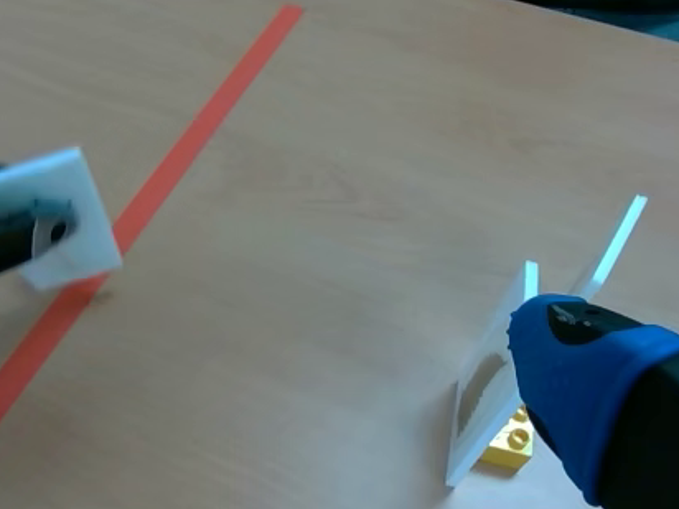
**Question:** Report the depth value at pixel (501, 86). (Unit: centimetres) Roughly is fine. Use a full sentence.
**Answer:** The range from the camera to pixel (501, 86) is 55 centimetres.

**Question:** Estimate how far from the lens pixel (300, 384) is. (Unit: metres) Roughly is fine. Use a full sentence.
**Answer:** The estimated depth of pixel (300, 384) from the camera is 0.36 metres.

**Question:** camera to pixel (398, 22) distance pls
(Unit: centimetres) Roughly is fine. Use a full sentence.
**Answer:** The camera is separated from pixel (398, 22) by 59 centimetres.

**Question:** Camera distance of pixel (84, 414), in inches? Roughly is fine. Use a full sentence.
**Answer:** The distance between the lens and pixel (84, 414) is 13 inches.

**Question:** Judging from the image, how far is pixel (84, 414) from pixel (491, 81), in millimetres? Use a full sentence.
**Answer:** From pixel (84, 414) to pixel (491, 81) it is 407 millimetres.

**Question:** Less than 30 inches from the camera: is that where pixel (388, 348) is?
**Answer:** yes

